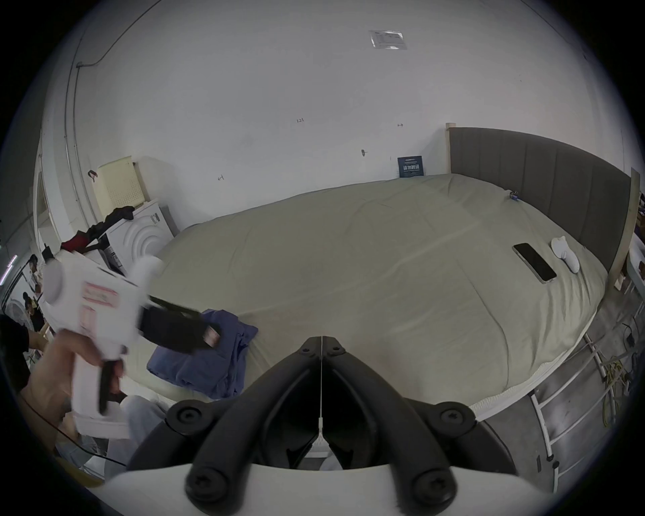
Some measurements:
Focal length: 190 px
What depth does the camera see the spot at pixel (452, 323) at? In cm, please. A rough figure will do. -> About 25 cm
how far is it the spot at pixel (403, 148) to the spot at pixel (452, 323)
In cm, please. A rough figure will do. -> About 116 cm
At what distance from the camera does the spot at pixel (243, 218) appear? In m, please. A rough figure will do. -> About 0.99 m
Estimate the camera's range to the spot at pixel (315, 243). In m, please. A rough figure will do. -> About 0.56 m
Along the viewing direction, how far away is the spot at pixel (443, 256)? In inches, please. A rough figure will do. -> About 15 in
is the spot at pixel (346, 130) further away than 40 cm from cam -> Yes
